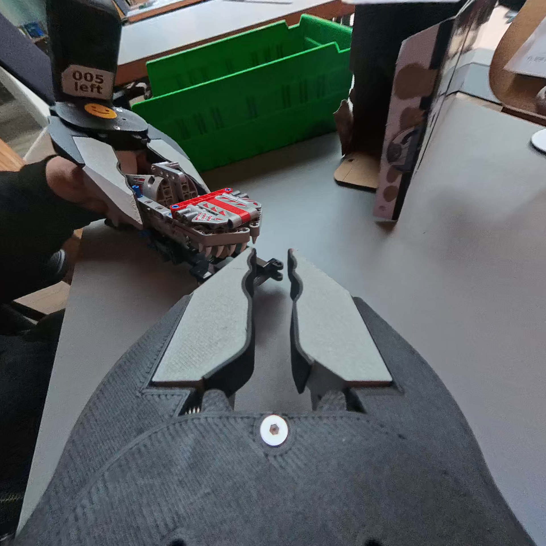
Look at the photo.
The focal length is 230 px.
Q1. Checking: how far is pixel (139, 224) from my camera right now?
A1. about 174 millimeters

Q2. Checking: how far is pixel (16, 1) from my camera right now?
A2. about 3449 millimeters

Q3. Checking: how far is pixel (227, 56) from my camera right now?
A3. about 391 millimeters

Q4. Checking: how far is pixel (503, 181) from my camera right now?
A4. about 235 millimeters

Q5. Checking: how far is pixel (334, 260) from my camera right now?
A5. about 216 millimeters

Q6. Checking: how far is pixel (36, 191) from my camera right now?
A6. about 250 millimeters

